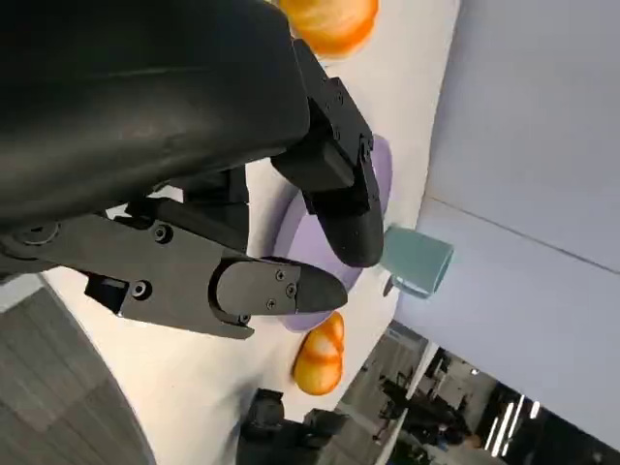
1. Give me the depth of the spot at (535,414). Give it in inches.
177.9 in
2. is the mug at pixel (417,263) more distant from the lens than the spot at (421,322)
No
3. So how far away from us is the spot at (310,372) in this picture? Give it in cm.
45.7 cm
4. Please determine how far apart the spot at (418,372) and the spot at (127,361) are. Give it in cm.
173.1 cm
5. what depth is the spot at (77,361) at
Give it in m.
1.045 m
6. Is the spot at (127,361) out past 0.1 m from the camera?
Yes
